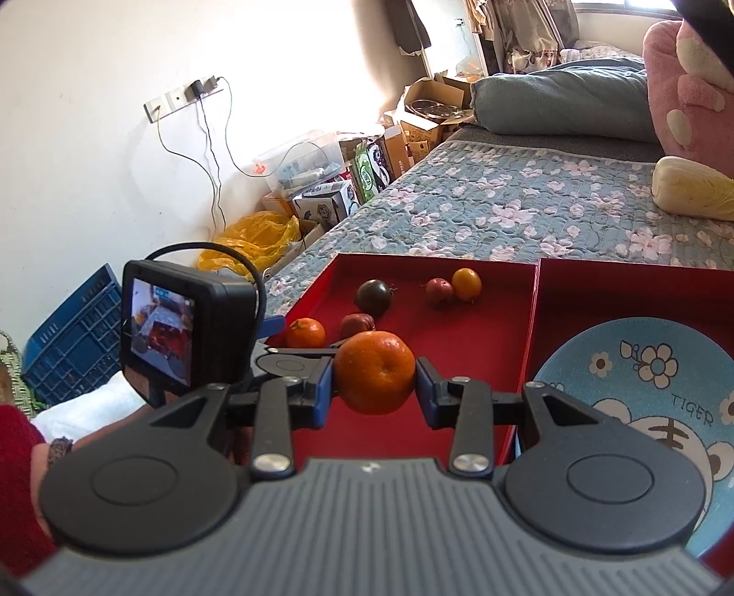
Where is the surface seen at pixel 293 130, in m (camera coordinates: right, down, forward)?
(-0.366, -0.712, 1.461)

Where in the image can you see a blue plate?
[642,404]

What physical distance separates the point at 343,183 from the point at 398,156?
590 mm

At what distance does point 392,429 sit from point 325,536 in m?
0.232

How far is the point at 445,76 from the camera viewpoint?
1.987 m

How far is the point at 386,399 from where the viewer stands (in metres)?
0.119

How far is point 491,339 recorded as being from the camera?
0.297m

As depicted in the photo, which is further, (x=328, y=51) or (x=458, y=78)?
(x=458, y=78)

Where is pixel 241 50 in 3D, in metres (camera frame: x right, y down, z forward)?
(-0.565, -1.007, 1.149)

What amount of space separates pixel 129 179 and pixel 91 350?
0.628 m

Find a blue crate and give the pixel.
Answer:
[69,339]

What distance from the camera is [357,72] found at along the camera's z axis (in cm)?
167.4

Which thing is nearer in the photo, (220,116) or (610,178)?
(610,178)

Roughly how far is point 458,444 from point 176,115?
4.630 ft

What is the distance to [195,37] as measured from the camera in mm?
977

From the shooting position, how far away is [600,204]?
41.0cm

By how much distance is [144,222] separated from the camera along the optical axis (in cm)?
104.9

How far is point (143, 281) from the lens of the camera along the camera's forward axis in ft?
0.478

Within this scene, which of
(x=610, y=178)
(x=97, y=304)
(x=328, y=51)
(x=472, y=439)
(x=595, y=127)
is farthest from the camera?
(x=328, y=51)
